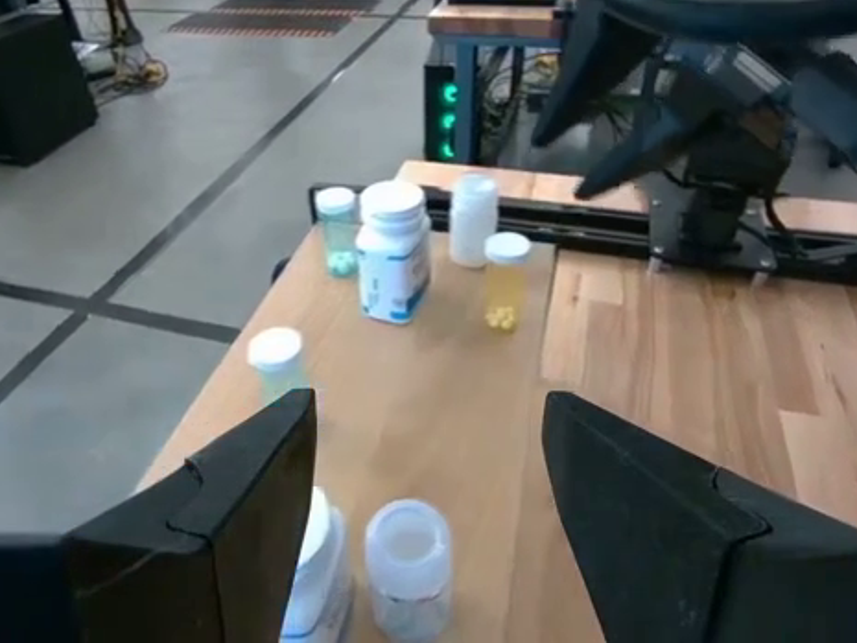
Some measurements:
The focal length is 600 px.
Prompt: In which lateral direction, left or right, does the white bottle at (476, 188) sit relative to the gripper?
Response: Right, that's it.

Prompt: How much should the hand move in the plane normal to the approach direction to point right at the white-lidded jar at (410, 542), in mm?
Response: Go 2 mm left and 101 mm down.

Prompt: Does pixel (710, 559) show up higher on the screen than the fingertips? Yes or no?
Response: No.

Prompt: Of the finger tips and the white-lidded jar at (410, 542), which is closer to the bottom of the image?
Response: The white-lidded jar at (410, 542) is closer to the bottom edge than the finger tips.

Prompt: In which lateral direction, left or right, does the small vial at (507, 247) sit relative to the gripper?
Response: Right, that's it.

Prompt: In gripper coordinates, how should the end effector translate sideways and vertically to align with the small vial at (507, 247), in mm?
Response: It's 61 mm right and 28 mm down.

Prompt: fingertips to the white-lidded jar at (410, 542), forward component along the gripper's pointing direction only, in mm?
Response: 85 mm forward.

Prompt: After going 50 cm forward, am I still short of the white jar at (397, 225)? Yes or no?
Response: No.

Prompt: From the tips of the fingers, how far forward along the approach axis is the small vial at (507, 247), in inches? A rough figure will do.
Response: Approx. 10 in.

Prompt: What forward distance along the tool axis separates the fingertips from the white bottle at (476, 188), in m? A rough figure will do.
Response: That'd be 0.34 m.

